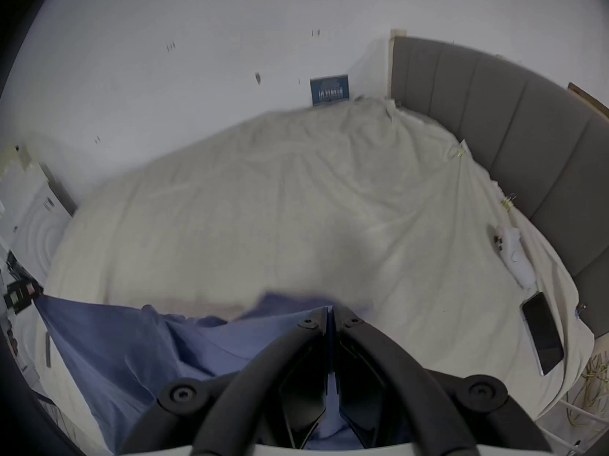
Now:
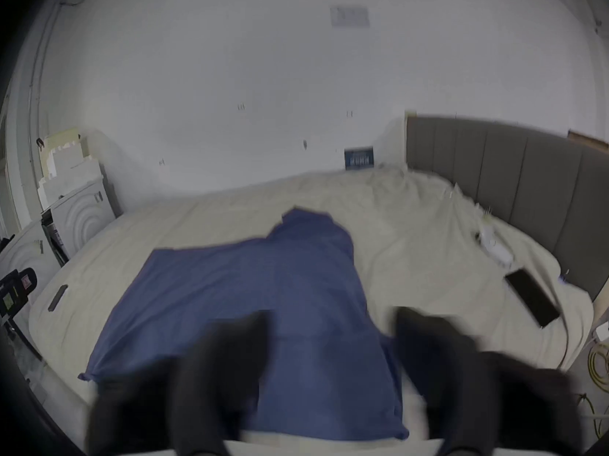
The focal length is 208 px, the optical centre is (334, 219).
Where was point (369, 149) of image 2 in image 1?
[343, 78]
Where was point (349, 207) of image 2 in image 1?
[318, 177]
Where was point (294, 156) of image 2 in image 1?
[245, 95]
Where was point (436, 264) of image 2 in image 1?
[445, 291]
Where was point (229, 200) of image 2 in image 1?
[170, 172]
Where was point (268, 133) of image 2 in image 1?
[209, 72]
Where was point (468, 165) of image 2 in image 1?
[487, 122]
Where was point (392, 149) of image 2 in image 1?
[373, 76]
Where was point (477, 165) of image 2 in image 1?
[501, 126]
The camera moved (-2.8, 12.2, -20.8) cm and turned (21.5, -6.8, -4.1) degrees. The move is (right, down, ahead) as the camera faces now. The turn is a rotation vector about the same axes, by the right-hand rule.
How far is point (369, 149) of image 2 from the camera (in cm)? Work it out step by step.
Match in image 1: (343, 78)
Lens distortion: too large to triangulate
Depth by eye ≈ 120.0 cm
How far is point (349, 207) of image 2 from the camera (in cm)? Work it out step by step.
Match in image 1: (318, 177)
Lens distortion: small
With the camera's turn undone = (318, 177) rotated by (-21.5, 6.8, 4.1) degrees = (343, 256)
Shift in y = 256 − 207 = 49 px
Pixels from centre = 256 − 219 = 37 px
Depth = (focal length × move down − pixels from centre × move ahead) / shift = (208 × 12.2 − 37 × (-20.8)) / 49 = (2537.6 − (-769.6)) / 49 = 3307.2 / 49 = 67.5 cm
